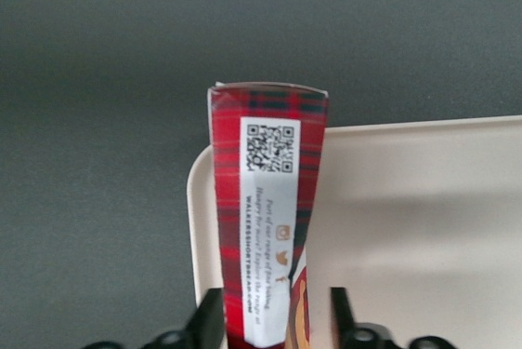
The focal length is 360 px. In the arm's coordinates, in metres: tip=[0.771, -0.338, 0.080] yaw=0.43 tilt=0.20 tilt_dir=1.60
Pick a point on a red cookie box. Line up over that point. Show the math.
Red cookie box: pixel (269, 227)
Spot straight below the gripper: (273, 300)
Error right in the picture: about -0.001 m
Error up in the picture: about 0.038 m
Picture right, in the arm's axes = (cos(yaw), sin(yaw)) = (cos(0.43), sin(0.43)) = (0.909, 0.417)
Picture up, in the arm's axes = (-sin(yaw), cos(yaw)) = (-0.417, 0.909)
Move = error right * picture right + error up * picture up = -0.001 * (0.909, 0.417) + 0.038 * (-0.417, 0.909) = (-0.017, 0.034) m
Target = tip + move = (0.771, -0.338) + (-0.017, 0.034) = (0.754, -0.304) m
Distance to move = sqrt((-0.017)^2 + 0.034^2) = 0.038 m
Lined up before the move (within 0.02 m)? 0.038 >= 0.02, so no
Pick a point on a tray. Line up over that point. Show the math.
Tray: pixel (446, 236)
Spot straight below the gripper: (273, 300)
Error right in the picture: about 0.118 m
Error up in the picture: about 0.019 m
Picture right, in the arm's axes = (cos(yaw), sin(yaw)) = (cos(0.43), sin(0.43)) = (0.909, 0.417)
Picture up, in the arm's axes = (-sin(yaw), cos(yaw)) = (-0.417, 0.909)
Move = error right * picture right + error up * picture up = 0.118 * (0.909, 0.417) + 0.019 * (-0.417, 0.909) = (0.099, 0.066) m
Target = tip + move = (0.771, -0.338) + (0.099, 0.066) = (0.870, -0.272) m
Distance to move = sqrt(0.099^2 + 0.066^2) = 0.119 m
Lined up before the move (within 0.02 m)? 0.119 >= 0.02, so no
